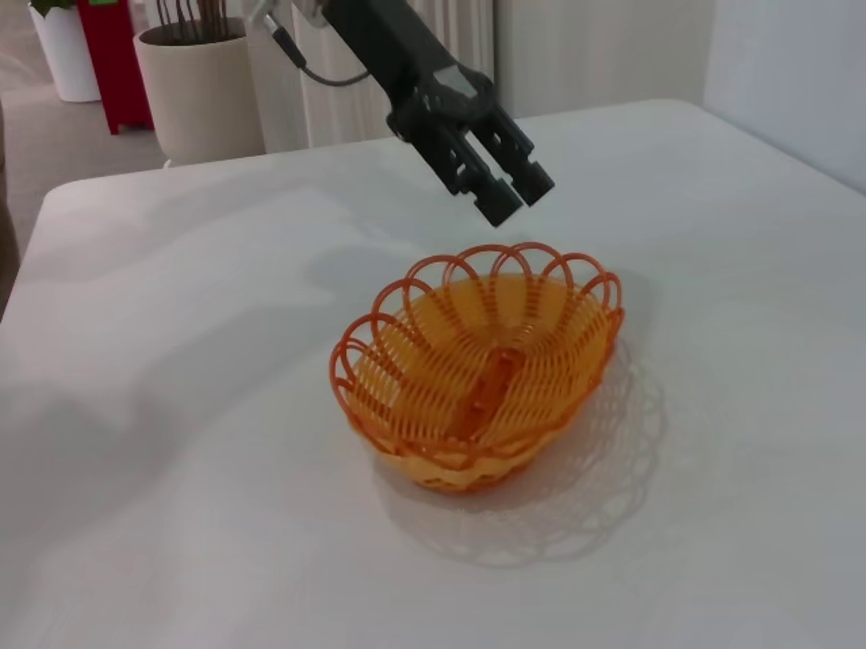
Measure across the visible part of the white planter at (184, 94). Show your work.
Real size ~ 22.5 cm
Edges: (148, 101), (251, 83)
Size in pixels = sqrt((251 - 148)**2 + (101 - 83)**2) = 105 px
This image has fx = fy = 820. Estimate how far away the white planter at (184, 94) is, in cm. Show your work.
Depth = focal length * real size / size in pixels = 820 * 22.5 / 105 = 175.7 cm
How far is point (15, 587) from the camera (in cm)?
31.3
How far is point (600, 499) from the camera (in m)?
0.335
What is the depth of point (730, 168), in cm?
62.8
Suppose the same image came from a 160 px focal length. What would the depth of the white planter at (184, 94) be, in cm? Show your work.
Depth = focal length * real size / size in pixels = 160 * 22.5 / 105 = 34.3 cm
